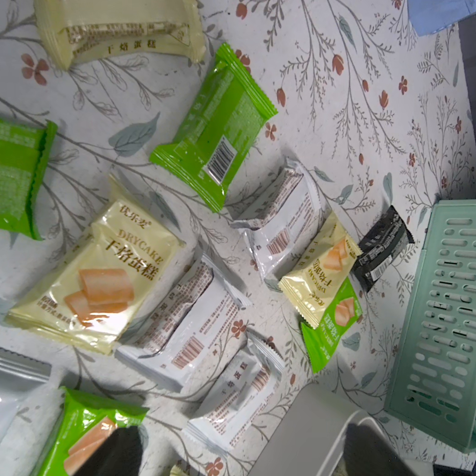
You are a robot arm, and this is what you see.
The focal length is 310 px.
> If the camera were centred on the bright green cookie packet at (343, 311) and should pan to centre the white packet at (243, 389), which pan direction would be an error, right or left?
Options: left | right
right
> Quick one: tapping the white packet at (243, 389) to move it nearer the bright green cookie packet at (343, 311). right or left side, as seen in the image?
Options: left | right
left
